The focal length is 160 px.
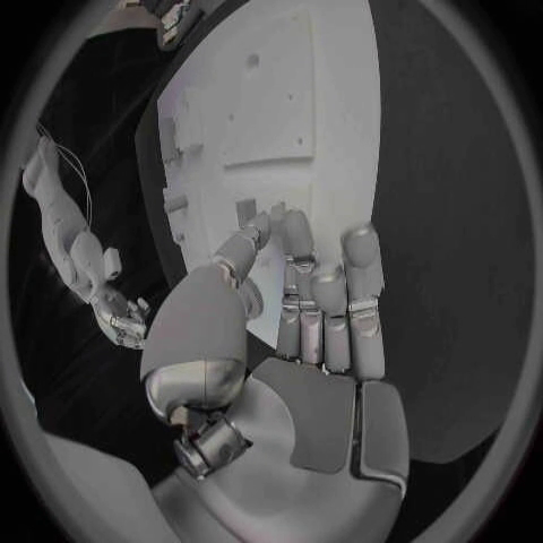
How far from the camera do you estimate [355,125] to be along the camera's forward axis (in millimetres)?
84

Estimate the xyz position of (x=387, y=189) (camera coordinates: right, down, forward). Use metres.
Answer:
(0.087, -0.050, 0.091)

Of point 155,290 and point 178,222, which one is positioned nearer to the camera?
point 178,222

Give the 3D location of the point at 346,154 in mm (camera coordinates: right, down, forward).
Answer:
(57, -72, 97)

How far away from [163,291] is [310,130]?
171.0 cm

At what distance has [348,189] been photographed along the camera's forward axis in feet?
0.351

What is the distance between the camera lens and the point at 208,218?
217mm

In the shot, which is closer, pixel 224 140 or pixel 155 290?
pixel 224 140

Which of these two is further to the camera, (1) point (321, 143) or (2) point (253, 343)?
(2) point (253, 343)

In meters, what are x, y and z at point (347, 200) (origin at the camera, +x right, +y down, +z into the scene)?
(0.061, -0.046, 0.111)

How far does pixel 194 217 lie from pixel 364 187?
9.24 inches

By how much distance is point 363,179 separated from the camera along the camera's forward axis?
0.320 feet

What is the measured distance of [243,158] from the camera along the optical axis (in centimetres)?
13.9

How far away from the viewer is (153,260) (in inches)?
45.89

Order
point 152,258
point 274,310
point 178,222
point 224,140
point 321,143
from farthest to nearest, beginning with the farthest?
1. point 152,258
2. point 178,222
3. point 274,310
4. point 224,140
5. point 321,143

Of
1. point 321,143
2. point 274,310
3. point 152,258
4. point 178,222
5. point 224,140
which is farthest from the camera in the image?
point 152,258

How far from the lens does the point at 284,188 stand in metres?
0.129

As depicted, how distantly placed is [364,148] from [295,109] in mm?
60

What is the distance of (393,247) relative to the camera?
0.104m

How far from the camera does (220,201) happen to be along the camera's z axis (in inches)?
7.45

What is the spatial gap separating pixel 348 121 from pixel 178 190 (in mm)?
260

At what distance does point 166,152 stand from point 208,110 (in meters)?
0.099

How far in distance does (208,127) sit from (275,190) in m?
0.124
